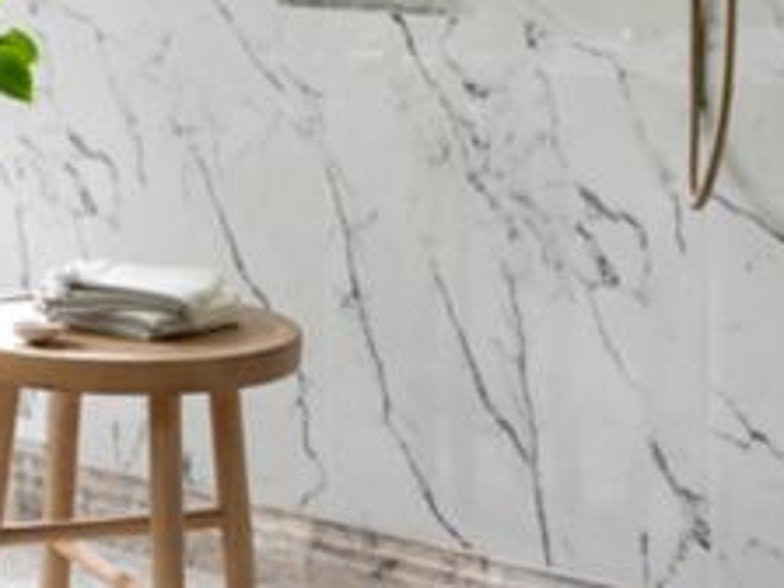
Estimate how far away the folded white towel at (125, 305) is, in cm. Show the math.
Opposite edges: (37, 294), (240, 309)
True span: about 25.5 cm
Span in pixels = sqrt((240 - 37)^2 + (309 - 294)^2) = 204 px
Focal length: about 3120 px
Distance = focal length * true span / span in pixels = 3120 * 25.5 / 204 = 390.0 cm
